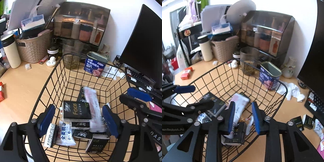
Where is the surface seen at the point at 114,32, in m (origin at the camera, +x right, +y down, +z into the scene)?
(0.200, -0.285, 0.351)

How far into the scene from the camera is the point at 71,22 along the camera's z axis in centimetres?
26.2

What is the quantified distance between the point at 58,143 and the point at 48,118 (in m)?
0.12

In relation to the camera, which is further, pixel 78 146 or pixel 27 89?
pixel 27 89

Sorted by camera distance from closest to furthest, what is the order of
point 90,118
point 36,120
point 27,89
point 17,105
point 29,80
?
point 36,120, point 90,118, point 17,105, point 27,89, point 29,80

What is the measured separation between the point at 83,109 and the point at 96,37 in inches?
11.36

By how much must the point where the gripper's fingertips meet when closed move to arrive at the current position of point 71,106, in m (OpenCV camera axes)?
(-0.014, 0.011, 0.023)

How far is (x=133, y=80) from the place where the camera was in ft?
1.25

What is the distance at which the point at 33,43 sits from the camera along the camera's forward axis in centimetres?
24.7

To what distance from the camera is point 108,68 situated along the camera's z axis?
1.221ft

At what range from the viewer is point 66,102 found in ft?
0.51

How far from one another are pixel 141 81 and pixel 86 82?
15.05 inches

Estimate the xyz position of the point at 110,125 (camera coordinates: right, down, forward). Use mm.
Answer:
(36, 54, 76)

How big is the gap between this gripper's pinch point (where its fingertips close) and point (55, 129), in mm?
86

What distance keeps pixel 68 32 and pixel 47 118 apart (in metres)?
0.35

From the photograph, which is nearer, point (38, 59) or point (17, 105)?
point (17, 105)

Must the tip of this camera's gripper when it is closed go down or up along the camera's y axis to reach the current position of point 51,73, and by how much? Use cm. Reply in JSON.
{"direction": "up", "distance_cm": 5.8}

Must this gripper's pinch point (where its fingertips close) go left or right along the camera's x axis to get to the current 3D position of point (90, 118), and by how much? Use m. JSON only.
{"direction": "right", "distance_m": 0.025}

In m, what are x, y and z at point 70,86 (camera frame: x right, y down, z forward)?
(-0.038, 0.022, 0.291)

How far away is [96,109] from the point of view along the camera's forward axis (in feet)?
0.65

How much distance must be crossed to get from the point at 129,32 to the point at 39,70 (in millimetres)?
534

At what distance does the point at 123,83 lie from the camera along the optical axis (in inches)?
14.56

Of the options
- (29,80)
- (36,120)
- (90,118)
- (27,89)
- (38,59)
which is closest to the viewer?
(36,120)

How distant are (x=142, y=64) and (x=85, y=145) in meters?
0.41

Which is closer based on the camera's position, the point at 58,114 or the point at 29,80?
the point at 58,114

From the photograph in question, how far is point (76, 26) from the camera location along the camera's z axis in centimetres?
27.2

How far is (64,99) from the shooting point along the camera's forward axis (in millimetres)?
250
